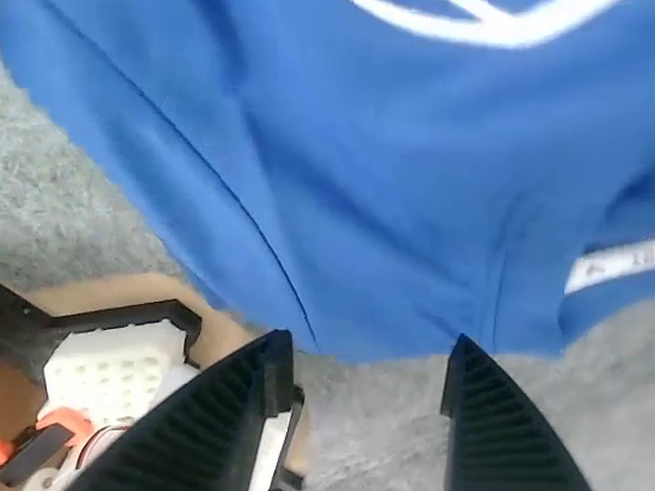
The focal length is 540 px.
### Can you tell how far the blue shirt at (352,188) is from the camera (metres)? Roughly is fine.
0.16 m.

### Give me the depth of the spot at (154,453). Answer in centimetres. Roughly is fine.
9 cm.

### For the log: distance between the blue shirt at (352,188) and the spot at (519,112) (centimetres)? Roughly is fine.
5 cm.

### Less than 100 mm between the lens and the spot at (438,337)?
No.

